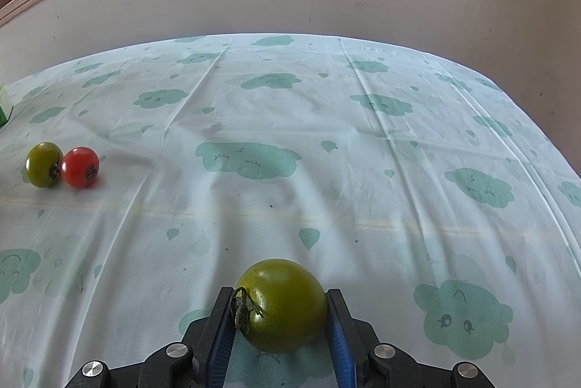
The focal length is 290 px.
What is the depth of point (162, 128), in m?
0.22
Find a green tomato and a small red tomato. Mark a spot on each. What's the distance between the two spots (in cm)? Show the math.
Green tomato: at (281, 302), depth ≈ 9.6 cm
Small red tomato: at (79, 168), depth ≈ 16.3 cm
Gap across the image ≈ 15.5 cm
Depth gap = 16.3 - 9.6 = 6.7 cm
Total distance = √(gap across the image² + depth gap²) = √(15.5² + 6.7²) = 16.9 cm
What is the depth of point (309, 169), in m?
0.19
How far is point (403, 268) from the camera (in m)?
0.14
